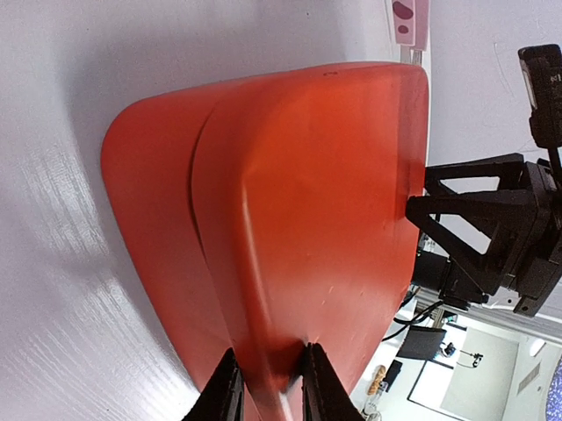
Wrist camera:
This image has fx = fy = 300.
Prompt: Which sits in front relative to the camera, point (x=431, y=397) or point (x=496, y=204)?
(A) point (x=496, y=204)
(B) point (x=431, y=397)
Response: (A)

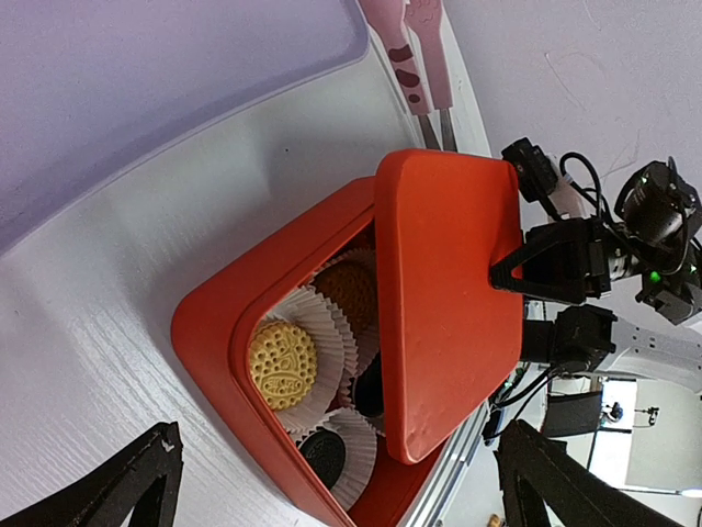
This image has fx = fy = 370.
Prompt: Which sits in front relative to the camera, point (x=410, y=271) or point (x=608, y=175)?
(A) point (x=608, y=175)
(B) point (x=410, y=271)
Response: (B)

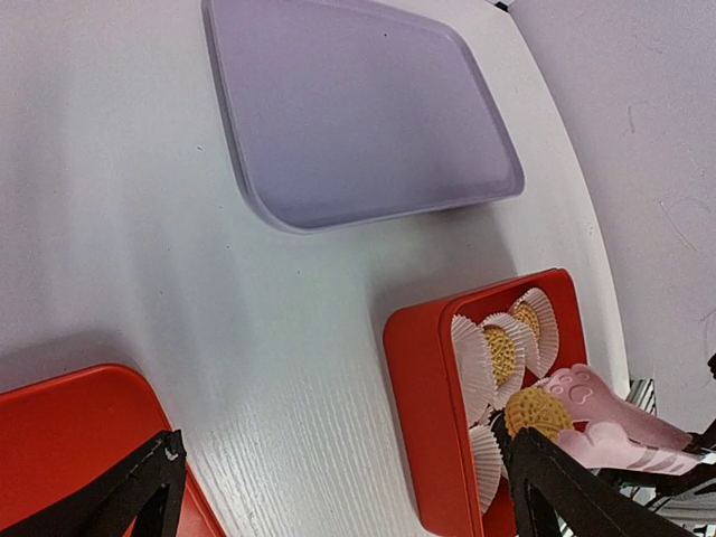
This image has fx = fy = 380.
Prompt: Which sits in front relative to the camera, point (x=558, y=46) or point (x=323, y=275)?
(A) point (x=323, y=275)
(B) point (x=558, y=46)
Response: (A)

